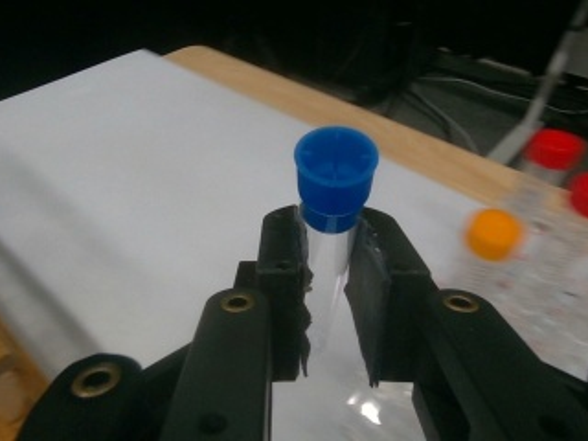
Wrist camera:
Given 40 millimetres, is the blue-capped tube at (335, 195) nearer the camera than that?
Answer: Nope.
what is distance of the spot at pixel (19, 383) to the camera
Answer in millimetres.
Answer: 197 millimetres.
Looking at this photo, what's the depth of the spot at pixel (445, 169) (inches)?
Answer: 16.4 inches.
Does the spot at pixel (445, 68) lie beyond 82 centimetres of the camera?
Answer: Yep.
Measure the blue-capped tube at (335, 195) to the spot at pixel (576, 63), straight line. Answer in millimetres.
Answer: 1709 millimetres.
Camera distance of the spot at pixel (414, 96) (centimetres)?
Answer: 179.3 centimetres.
